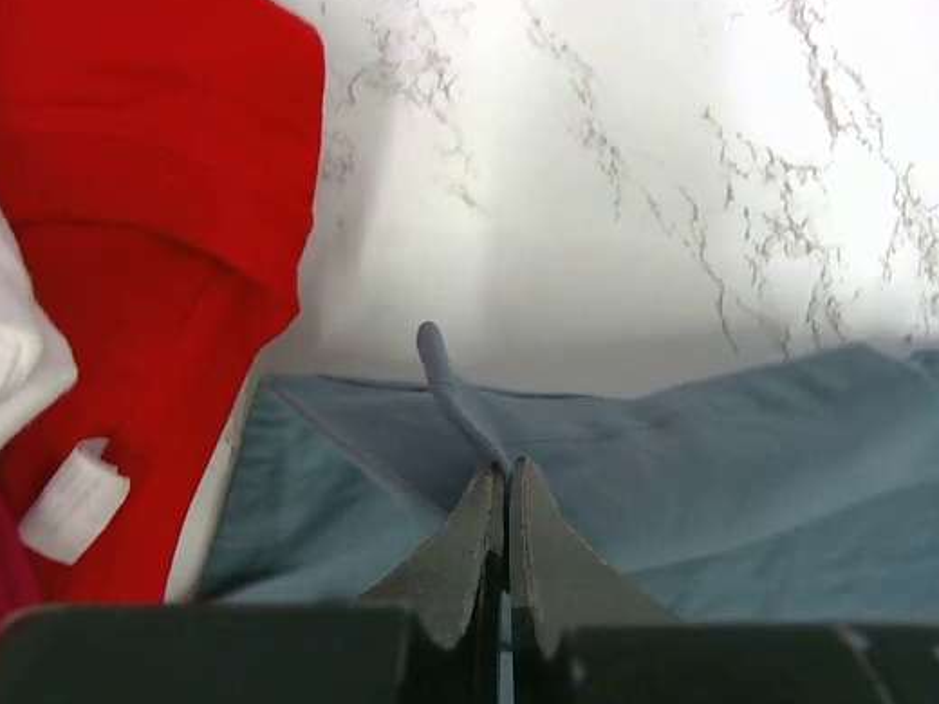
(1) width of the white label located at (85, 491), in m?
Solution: My estimate is 0.016 meters.
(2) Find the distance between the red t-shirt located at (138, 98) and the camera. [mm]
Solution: It's roughly 170 millimeters from the lens.
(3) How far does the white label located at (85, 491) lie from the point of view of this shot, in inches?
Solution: It's 6.6 inches away.
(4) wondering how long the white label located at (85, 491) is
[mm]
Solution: Probably 27 millimeters.
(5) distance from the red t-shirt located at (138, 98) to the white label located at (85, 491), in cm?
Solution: That's roughly 9.6 centimeters.
